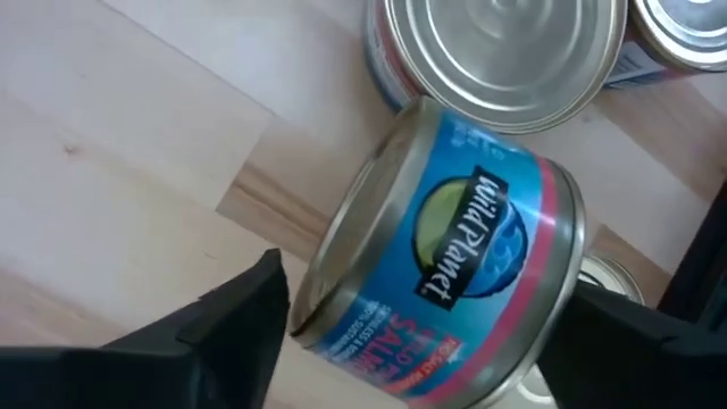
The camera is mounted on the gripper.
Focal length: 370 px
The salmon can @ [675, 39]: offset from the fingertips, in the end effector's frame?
0.100 meters right, 0.066 meters up, 0.048 meters forward.
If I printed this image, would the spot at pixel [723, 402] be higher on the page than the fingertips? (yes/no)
No.
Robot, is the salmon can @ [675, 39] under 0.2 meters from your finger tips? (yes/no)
Yes.
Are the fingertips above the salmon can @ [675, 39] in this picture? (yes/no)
No.
